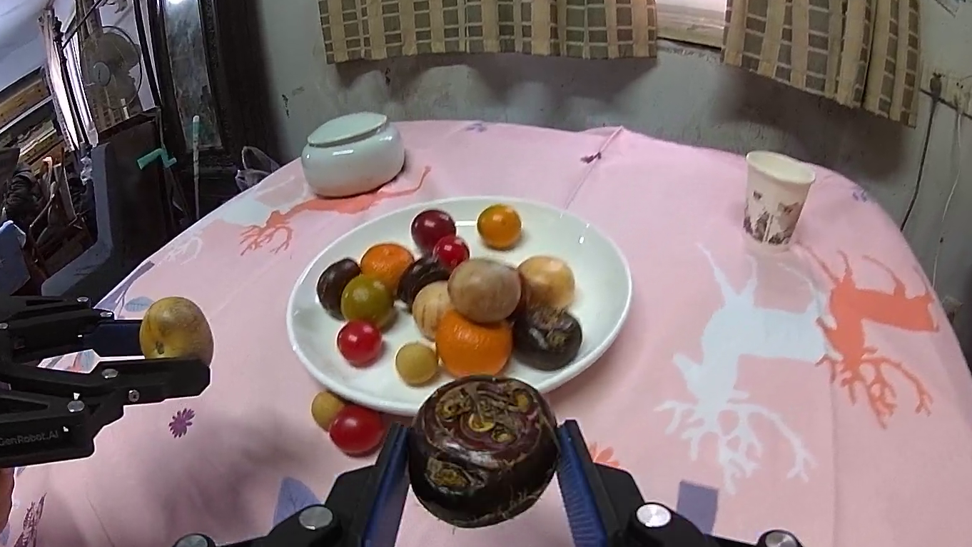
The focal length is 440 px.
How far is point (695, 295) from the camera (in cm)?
32.6
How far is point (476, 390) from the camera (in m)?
0.116
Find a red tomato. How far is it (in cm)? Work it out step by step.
Position in the image: (359, 338)
Endpoints: (343, 325), (377, 359)
Apparent size = sqrt((377 - 343)**2 + (359 - 325)**2) = 48 px
Real size ~ 3.2 cm
Distance = focal length * real size / apparent size = 440 * 3.2 / 48 = 29.3 cm
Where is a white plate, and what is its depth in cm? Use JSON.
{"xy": [554, 231], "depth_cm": 38.0}
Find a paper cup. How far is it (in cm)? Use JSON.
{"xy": [779, 180], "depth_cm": 31.1}
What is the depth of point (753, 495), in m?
0.197
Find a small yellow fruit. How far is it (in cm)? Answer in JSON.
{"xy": [323, 409], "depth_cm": 25.2}
